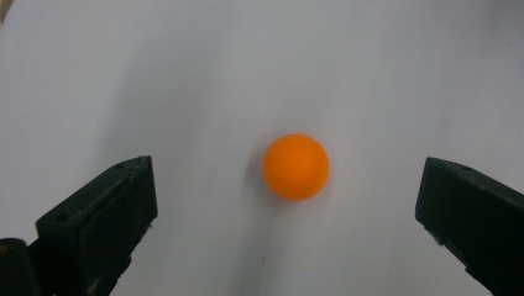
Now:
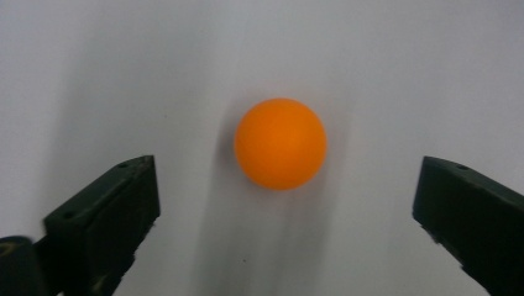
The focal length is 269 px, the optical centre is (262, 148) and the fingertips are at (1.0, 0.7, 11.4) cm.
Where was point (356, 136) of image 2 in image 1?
[358, 162]
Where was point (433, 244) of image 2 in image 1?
[436, 246]
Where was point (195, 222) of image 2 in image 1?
[224, 227]
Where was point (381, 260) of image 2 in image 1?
[382, 263]
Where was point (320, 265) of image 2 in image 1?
[326, 266]
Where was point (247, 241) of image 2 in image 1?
[266, 243]
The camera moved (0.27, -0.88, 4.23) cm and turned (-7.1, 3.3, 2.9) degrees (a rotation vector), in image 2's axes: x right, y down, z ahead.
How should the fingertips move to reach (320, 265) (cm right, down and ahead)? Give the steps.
Same point in image 1: (326, 266)
Lens distortion: small
With the camera's turn undone = (326, 266) rotated by (7.1, -3.3, -2.9) degrees = (312, 224)
Parallax in y = 224 − 265 = -41 px
Pixels from centre = 224 − 148 = 76 px
Depth = (focal length × move down − pixels from centre × move ahead) ÷ parallax = (269 × (-0.88) − 76 × 4.23) ÷ (-41) = (-236.72 − 321.48) ÷ (-41) = -558.2 ÷ (-41) = 13.6 cm
Right of the camera = (x − centre x) × depth ÷ focal length = (320 − 262) × 13.6 ÷ 269 = 2.9 cm
Down from the camera = (y − centre y) × depth ÷ focal length = (265 − 148) × 13.6 ÷ 269 = 5.9 cm
Offset = (right, down, depth) − fingertips = (2.9, 5.9, 13.6) − (1.0, 0.7, 11.4) = (1.9, 5.2, 2.2) cm
Between the fingers? no
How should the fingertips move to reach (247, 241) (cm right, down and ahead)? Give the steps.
Same point in image 1: (266, 243)
Lens distortion: small
With the camera's turn undone = (266, 243) rotated by (7.1, -3.3, -2.9) degrees = (254, 207)
Parallax in y = 207 − 241 = -34 px
Pixels from centre = 207 − 148 = 59 px
Depth = (focal length × move down − pixels from centre × move ahead) ÷ parallax = (269 × (-0.88) − 59 × 4.23) ÷ (-34) = (-236.72 − 249.57) ÷ (-34) = -486.29 ÷ (-34) = 14.3 cm
Right of the camera = (x − centre x) × depth ÷ focal length = (247 − 262) × 14.3 ÷ 269 = -0.8 cm
Down from the camera = (y − centre y) × depth ÷ focal length = (241 − 148) × 14.3 ÷ 269 = 4.9 cm
Offset = (right, down, depth) − fingertips = (-0.8, 4.9, 14.3) − (1.0, 0.7, 11.4) = (-1.8, 4.2, 2.9) cm
Between the fingers? no
